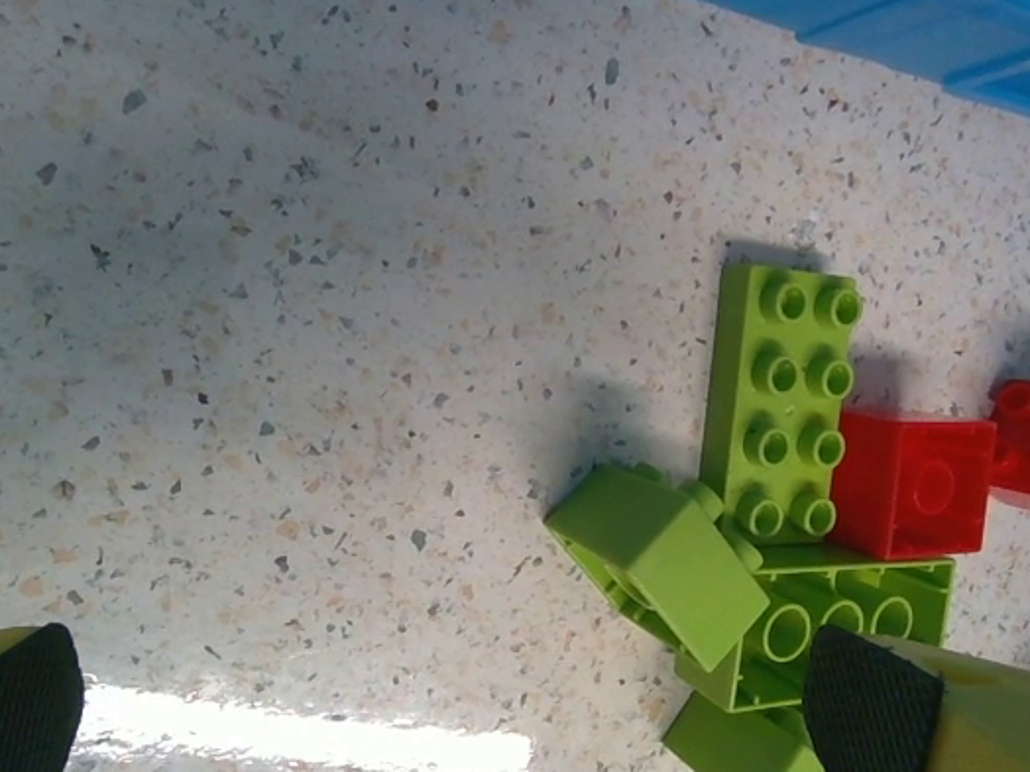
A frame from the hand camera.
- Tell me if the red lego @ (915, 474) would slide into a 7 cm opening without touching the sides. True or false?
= True
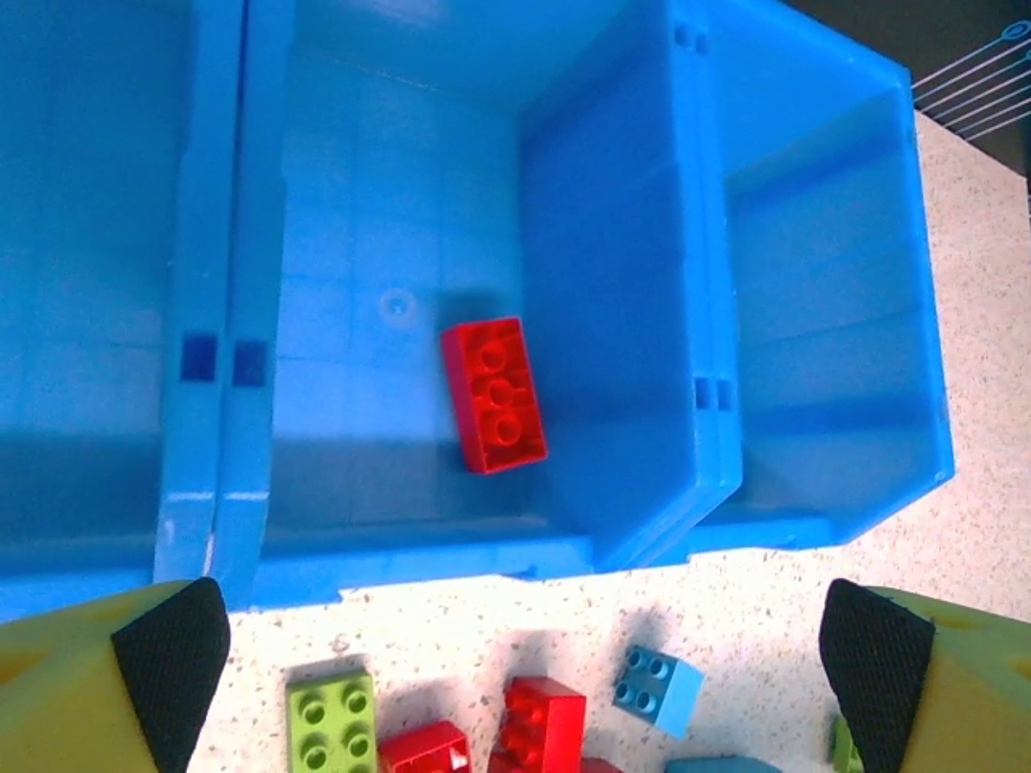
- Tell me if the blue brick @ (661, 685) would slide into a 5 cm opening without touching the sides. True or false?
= True
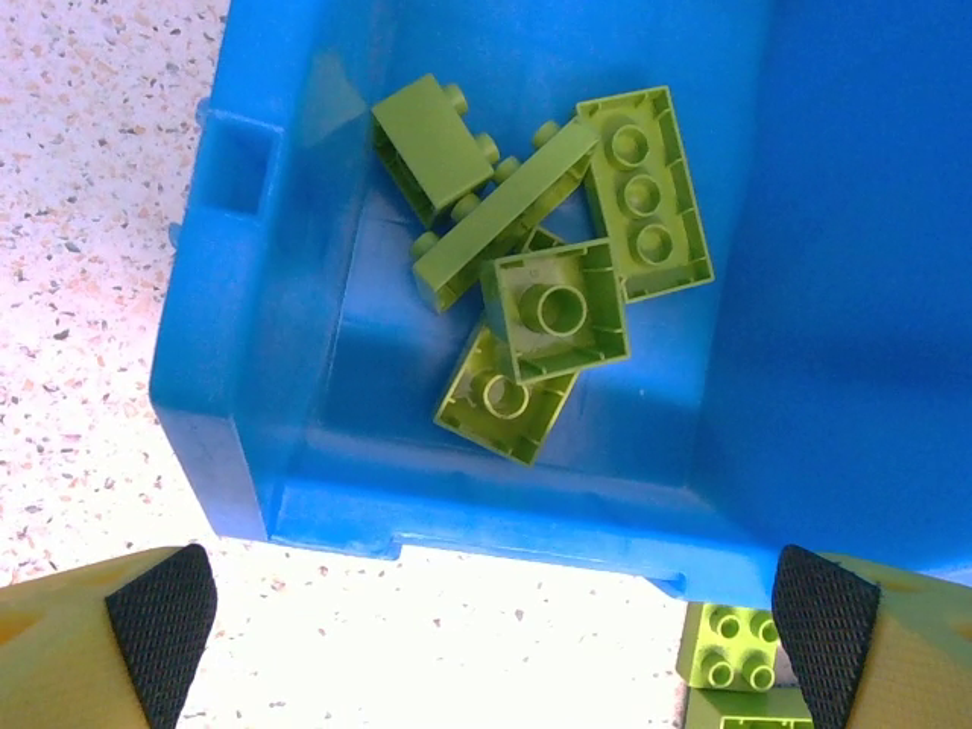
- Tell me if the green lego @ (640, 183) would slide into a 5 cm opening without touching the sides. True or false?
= True
